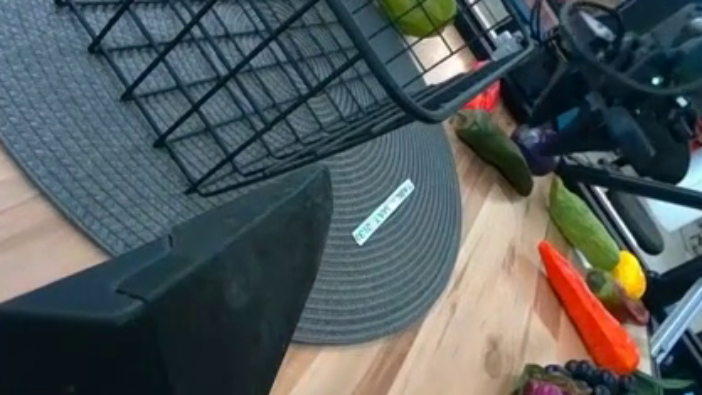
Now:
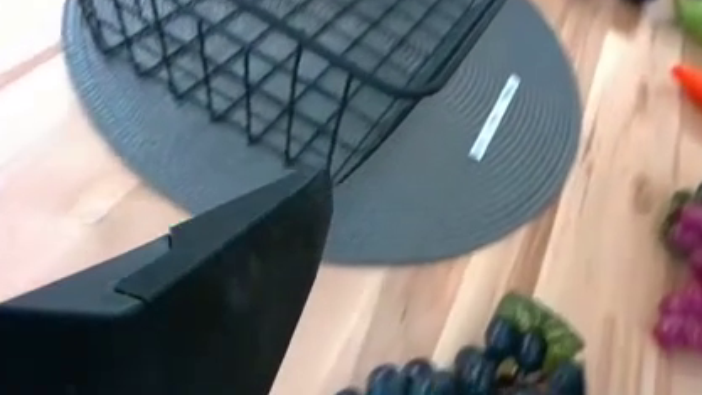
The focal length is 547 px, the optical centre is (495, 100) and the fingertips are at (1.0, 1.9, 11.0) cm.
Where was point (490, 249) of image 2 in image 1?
[341, 352]
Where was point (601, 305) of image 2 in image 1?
out of view
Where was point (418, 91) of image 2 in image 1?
[425, 106]
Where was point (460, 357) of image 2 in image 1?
out of view
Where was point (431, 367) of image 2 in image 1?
out of view
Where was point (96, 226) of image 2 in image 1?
out of view
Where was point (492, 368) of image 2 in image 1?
out of view
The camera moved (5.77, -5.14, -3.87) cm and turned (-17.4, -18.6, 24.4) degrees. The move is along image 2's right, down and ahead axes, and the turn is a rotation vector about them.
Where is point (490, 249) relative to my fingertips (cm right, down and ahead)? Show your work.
Same point in image 1: (341, 352)
Lens distortion: small
With the camera's turn undone = (341, 352) rotated by (17.4, 18.6, -24.4) degrees = (596, 172)
Disparity in x = 596 − 490 = 106 px
Pixels from centre = 596 − 495 = 101 px
Depth = (focal length × move right − pixels from centre × move ahead) / disparity = (547 × 5.77 − 101 × (-3.87)) / 106 = (3156.19 − (-390.87)) / 106 = 3547.06 / 106 = 33.5 cm
Right of the camera = (x − centre x) × depth / focal length = (490 − 495) × 33.5 / 547 = -0.3 cm
Down from the camera = (y − centre y) × depth / focal length = (249 − 100) × 33.5 / 547 = 9.1 cm
From the fingertips = (right, down, depth) − fingertips = (-0.3, 9.1, 33.5) − (1.0, 1.9, 11.0) = (-1.3, 7.2, 22.5) cm
Between the fingers? no
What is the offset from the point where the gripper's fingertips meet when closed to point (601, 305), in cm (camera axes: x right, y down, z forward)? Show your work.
Same point in image 1: out of view, so can't triangulate
Estimated depth ≈ 34.2 cm
Right of the camera = (x − centre x) × depth / focal length = (601 − 495) × 34.2 / 547 = 6.6 cm
Down from the camera = (y − centre y) × depth / focal length = (305 − 100) × 34.2 / 547 = 12.8 cm
From the fingertips = (right, down, depth) − fingertips = (6.6, 12.8, 34.2) − (1.0, 1.9, 11.0) = (5.6, 10.9, 23.2) cm
Between the fingers? no
